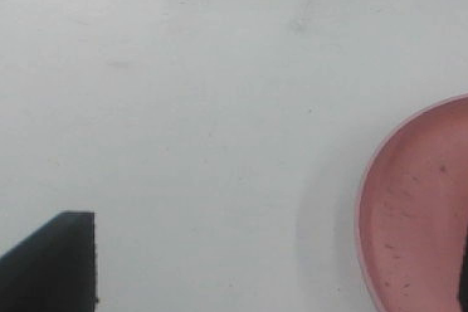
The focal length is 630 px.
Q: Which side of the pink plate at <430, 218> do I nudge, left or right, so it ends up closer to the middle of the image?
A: right
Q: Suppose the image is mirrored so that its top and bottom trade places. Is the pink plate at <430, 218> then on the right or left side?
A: right
